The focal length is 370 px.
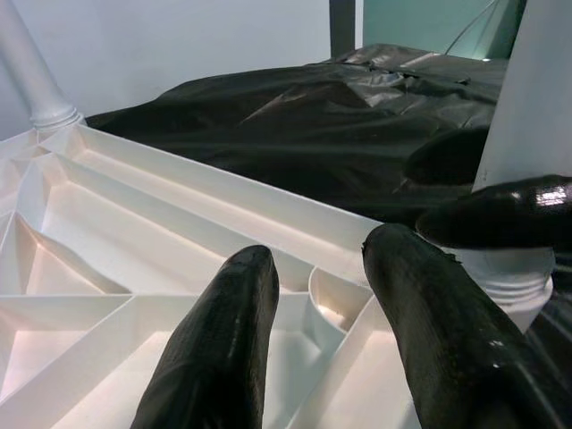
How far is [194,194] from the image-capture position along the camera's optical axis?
28.7 centimetres

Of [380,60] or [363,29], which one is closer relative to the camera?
[380,60]

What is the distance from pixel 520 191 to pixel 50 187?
35.7cm

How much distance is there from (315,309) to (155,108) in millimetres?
334

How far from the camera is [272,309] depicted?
0.289ft

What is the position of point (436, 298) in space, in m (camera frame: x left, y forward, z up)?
(-0.026, 0.066, -0.015)

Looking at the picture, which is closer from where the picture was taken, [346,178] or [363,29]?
[346,178]

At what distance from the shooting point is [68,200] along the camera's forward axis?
308mm

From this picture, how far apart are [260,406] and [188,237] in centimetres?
18.6

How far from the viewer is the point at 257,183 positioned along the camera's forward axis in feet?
0.795

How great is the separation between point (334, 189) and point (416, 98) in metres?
0.204

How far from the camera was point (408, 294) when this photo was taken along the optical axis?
7.4 cm

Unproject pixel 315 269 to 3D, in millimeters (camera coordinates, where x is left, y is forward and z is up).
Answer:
(-11, 176, -27)

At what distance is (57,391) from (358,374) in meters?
0.126

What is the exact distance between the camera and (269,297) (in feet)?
0.281

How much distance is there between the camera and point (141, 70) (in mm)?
488

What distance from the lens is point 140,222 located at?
10.53 inches

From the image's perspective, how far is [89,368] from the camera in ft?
0.530

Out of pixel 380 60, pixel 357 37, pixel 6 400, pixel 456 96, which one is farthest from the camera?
pixel 357 37

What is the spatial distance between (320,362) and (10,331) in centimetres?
16.3

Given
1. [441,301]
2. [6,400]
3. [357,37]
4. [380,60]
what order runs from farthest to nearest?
[357,37] → [380,60] → [6,400] → [441,301]

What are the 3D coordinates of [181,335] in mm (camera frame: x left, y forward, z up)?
(19, 63, -21)

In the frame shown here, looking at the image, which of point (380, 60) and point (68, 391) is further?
point (380, 60)
